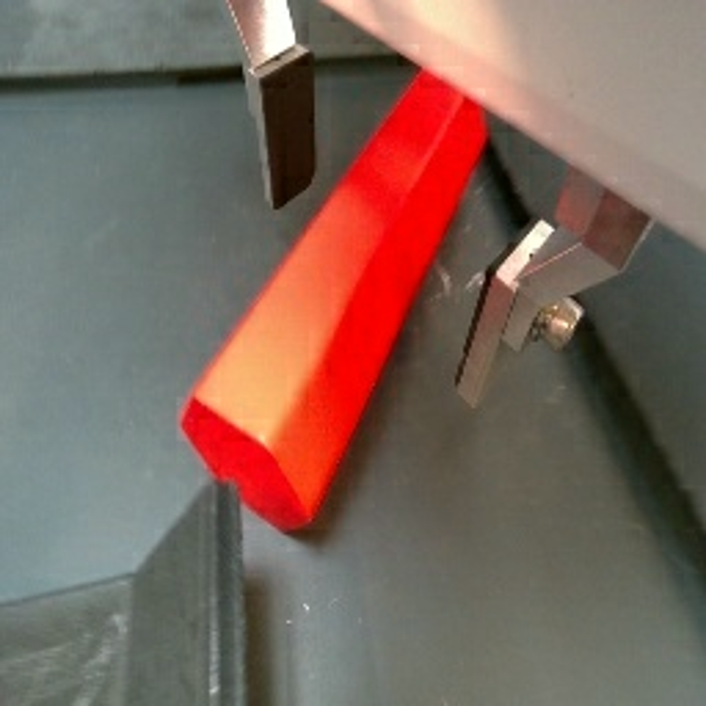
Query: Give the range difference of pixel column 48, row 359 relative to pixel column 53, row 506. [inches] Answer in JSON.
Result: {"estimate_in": 1.0}
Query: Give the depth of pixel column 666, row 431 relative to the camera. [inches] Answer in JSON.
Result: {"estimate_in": 4.9}
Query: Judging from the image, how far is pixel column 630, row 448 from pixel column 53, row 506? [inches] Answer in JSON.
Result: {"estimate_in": 6.9}
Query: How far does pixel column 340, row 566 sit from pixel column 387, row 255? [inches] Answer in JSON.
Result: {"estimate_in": 2.6}
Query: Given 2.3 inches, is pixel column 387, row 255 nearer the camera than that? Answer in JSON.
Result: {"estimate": false}
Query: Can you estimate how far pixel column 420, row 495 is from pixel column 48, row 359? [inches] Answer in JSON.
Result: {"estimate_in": 5.1}
